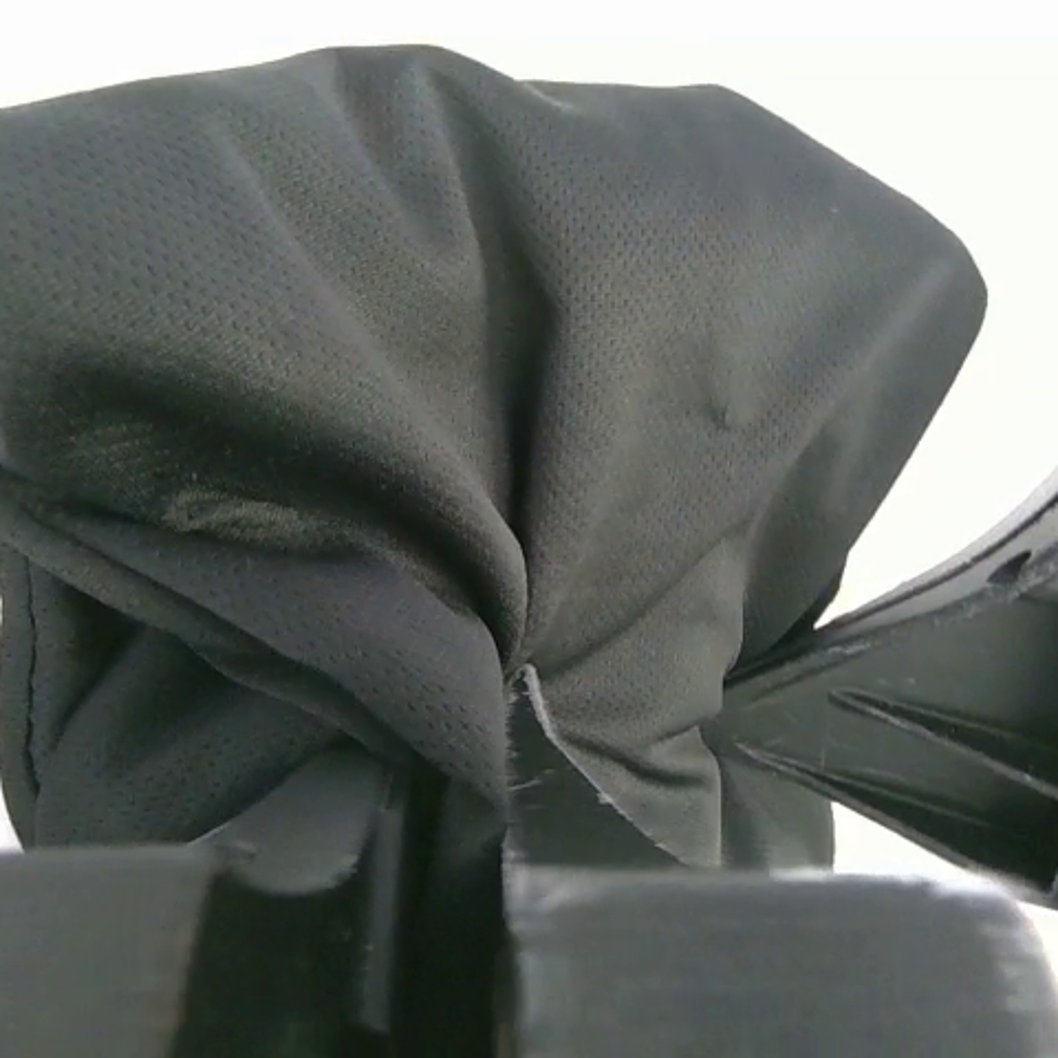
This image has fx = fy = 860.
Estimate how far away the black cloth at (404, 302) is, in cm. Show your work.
Physical size ≈ 9.1 cm
Edge pixels: (391, 752), (412, 47)
Apparent size = √((412 - 391)² + (752 - 47)²) = 705 px
Depth = focal length · physical size / apparent size = 860 · 9.1 / 705 = 11.1 cm
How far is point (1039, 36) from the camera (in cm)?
27.9
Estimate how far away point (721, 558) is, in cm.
16.8
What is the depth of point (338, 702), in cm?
10.0
